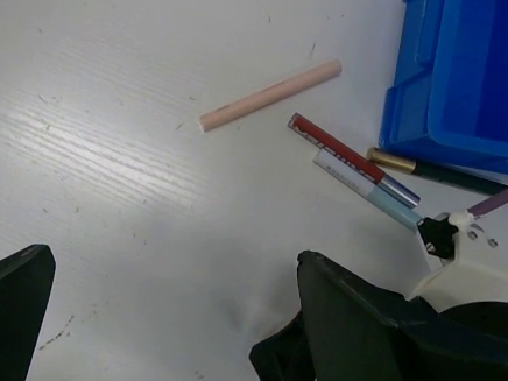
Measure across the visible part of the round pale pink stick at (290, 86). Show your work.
Real size ≈ 13.0 cm
Opposite edges: (201, 124), (340, 65)
Apparent size = sqrt((340 - 201)^2 + (124 - 65)^2) = 151 px
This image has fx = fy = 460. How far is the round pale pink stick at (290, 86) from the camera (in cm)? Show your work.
Distance from the camera = focal length * real size / apparent size = 460 * 13.0 / 151 = 39.6 cm
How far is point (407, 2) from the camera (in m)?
0.398
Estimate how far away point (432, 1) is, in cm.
34.0
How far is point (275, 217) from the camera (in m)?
0.392
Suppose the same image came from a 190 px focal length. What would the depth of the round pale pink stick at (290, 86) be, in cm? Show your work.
Distance from the camera = focal length * real size / apparent size = 190 * 13.0 / 151 = 16.4 cm
